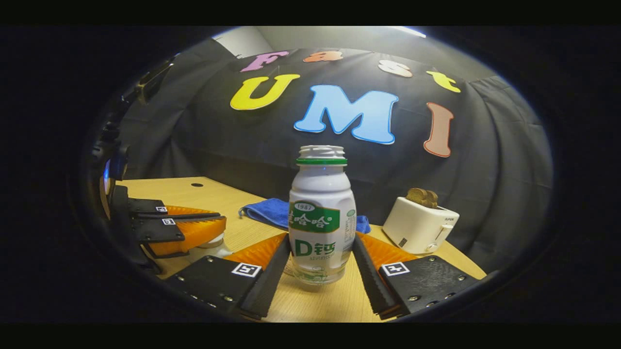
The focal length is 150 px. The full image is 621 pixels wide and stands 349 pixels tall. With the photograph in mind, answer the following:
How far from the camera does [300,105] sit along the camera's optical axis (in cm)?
47.0

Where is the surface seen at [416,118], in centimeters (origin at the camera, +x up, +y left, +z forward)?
(29.8, -40.5, 37.8)

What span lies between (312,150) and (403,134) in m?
0.478

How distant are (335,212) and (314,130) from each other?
0.446m

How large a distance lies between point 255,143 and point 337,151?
519 mm

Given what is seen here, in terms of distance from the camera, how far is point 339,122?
455 millimetres

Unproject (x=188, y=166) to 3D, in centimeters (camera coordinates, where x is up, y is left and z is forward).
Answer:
(11.2, 61.2, 51.7)

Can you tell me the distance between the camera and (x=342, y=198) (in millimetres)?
106

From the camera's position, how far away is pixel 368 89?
0.400 meters

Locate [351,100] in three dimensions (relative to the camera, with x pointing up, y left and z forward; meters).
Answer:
(0.356, -0.149, 0.426)

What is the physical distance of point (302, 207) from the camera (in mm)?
106

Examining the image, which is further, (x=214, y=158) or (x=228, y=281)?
(x=214, y=158)

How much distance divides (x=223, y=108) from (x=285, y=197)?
1.812ft

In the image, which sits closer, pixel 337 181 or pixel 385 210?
pixel 337 181

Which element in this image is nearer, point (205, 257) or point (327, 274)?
point (205, 257)

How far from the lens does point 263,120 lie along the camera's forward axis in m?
0.512

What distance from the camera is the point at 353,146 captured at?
461mm

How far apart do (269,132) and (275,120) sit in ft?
0.189

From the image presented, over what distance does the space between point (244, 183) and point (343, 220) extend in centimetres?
56.2

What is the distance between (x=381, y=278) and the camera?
2.41 inches

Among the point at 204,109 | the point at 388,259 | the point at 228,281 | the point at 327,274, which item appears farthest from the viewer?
the point at 204,109

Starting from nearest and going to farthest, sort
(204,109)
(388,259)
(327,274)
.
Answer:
(388,259), (327,274), (204,109)

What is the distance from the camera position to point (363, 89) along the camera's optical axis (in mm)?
406
